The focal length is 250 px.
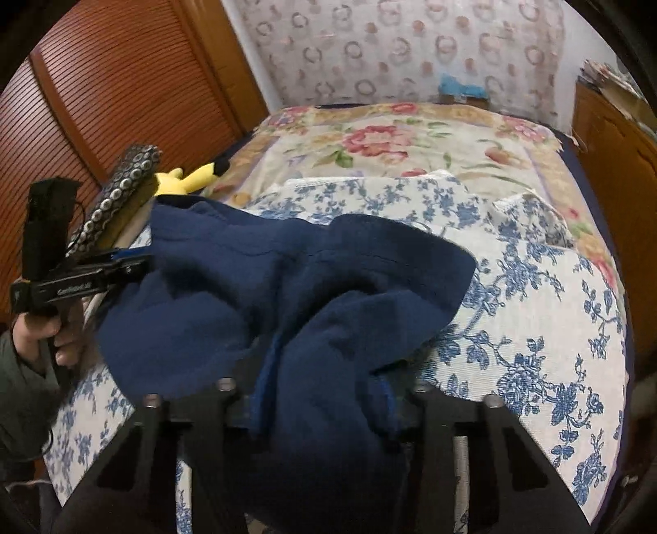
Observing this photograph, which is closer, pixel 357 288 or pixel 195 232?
pixel 357 288

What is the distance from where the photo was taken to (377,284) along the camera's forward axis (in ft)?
0.402

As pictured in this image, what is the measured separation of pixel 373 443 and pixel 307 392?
0.109 ft

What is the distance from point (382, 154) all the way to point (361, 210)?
1.211 ft

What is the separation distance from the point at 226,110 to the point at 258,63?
3.426 ft

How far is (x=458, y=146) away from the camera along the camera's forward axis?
0.678 m

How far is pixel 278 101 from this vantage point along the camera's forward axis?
1810 millimetres

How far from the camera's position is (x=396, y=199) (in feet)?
1.512

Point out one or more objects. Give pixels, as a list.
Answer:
- louvred wardrobe door [103,82]

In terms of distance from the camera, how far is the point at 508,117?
71.9 centimetres

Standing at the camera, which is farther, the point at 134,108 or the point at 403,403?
the point at 134,108

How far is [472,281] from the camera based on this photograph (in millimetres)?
129

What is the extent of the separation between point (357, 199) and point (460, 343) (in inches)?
17.24

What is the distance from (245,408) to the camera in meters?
0.072

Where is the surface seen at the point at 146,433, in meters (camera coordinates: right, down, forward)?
(-0.051, 0.047, 0.049)

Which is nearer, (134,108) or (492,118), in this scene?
(134,108)

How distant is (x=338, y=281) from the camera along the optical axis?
0.125m

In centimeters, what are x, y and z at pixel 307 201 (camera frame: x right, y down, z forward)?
(-3.1, -15.8, 55.3)
